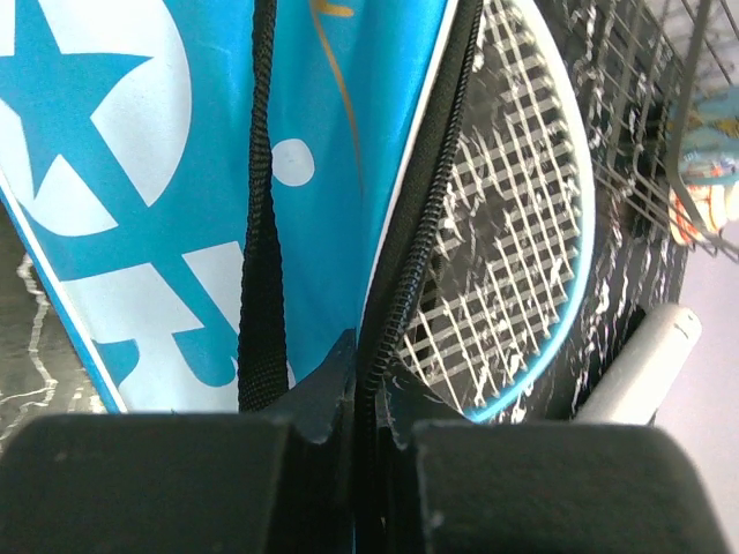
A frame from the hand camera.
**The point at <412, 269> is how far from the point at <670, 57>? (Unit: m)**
0.681 meters

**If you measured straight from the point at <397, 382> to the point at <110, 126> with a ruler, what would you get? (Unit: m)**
0.187 meters

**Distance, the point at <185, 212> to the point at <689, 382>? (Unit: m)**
0.824 meters

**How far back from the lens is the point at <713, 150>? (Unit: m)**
0.519 meters

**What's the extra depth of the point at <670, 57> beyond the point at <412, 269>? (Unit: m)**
0.480 meters

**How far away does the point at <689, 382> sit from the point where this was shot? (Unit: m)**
0.731 meters

